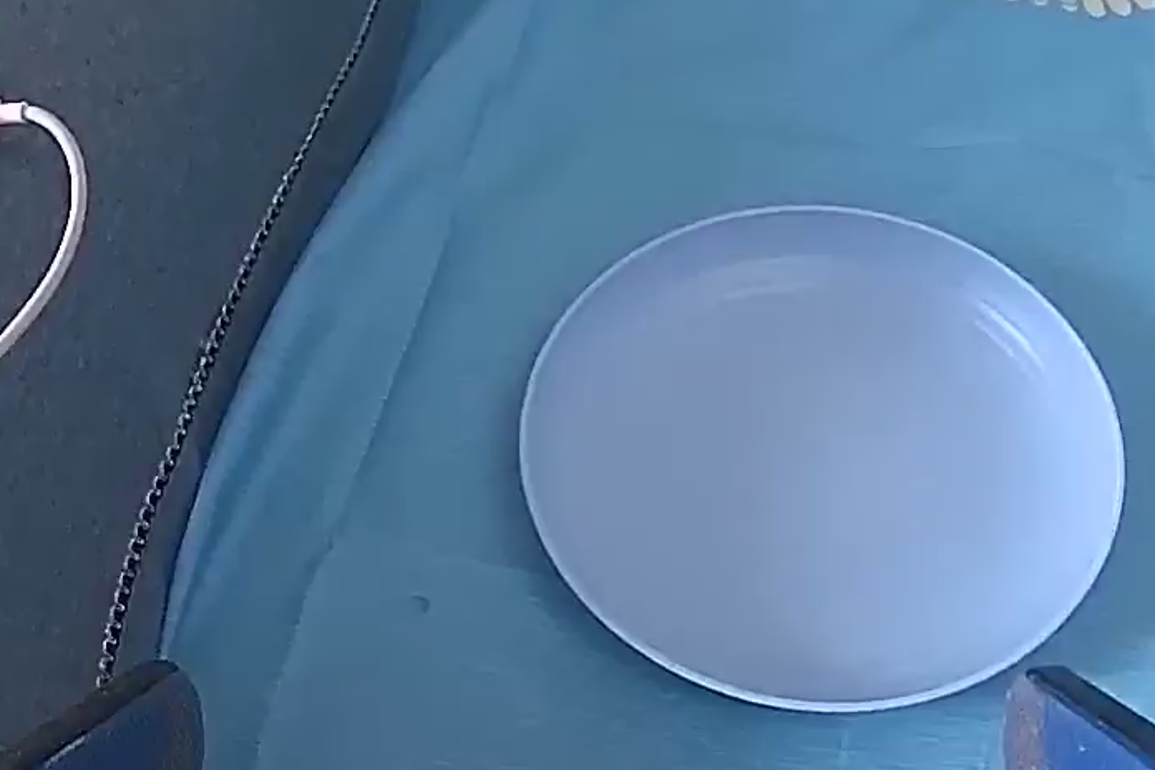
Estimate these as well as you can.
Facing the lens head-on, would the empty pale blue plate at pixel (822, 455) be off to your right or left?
left

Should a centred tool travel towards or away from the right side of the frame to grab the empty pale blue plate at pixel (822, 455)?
towards

